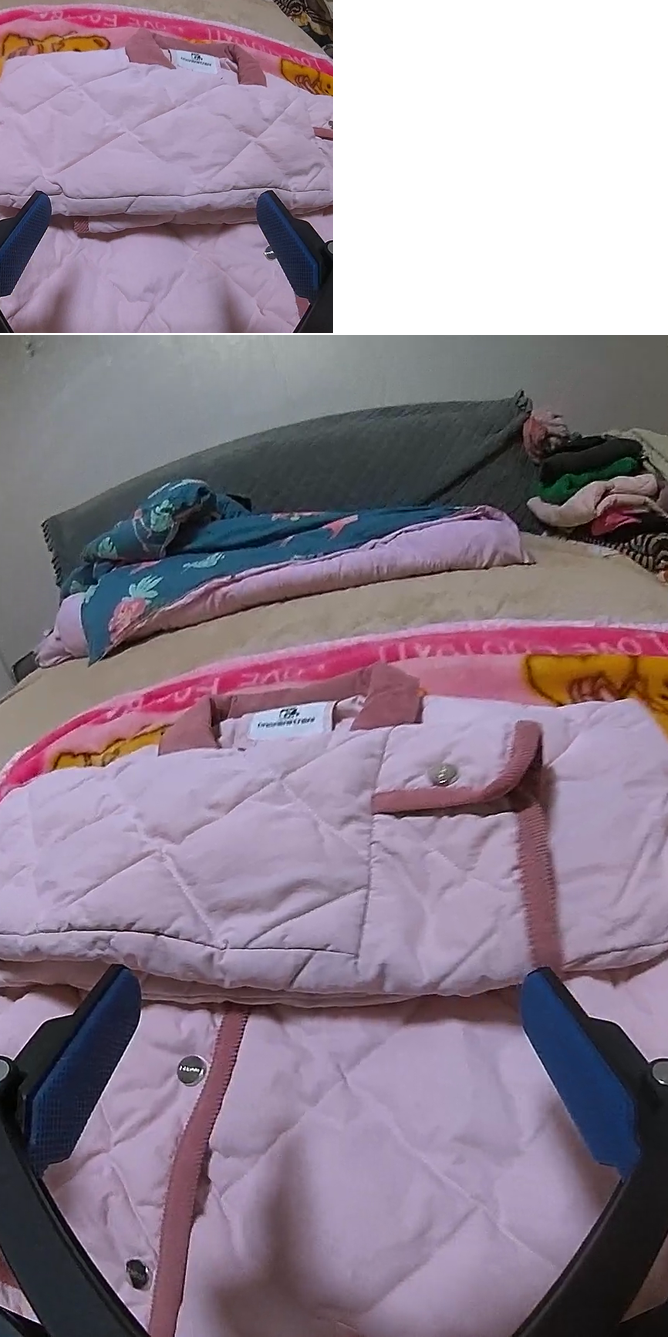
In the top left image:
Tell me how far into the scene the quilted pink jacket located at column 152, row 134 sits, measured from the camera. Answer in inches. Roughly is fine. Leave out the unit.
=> 8
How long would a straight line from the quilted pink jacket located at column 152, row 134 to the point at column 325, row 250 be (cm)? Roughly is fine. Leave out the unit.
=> 15
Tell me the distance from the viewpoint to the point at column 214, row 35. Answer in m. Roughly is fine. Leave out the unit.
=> 0.52
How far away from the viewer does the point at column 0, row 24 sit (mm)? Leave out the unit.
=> 364
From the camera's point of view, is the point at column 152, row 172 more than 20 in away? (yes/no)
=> no
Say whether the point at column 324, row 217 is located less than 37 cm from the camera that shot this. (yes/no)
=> yes
